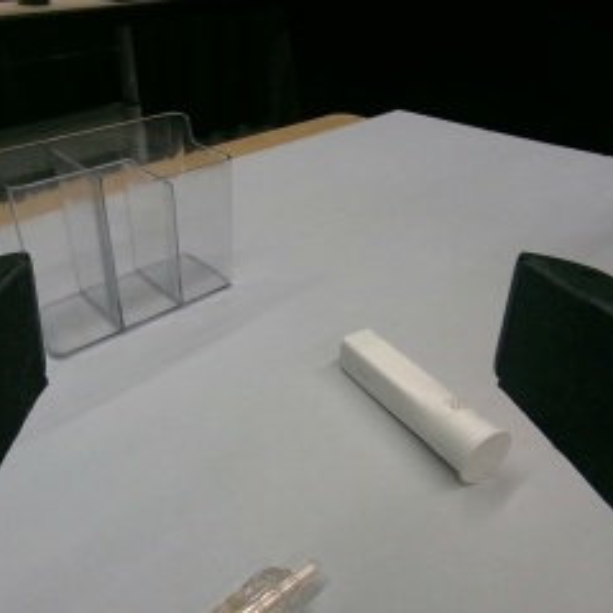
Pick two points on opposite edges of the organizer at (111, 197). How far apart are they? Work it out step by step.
Real span ≈ 11.5 cm
Opposite edges: (92, 130), (151, 318)
Span in the image = √((151 - 92)² + (318 - 130)²) = 197 px
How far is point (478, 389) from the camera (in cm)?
28.1
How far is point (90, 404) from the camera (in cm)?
28.0
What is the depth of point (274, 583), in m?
0.198
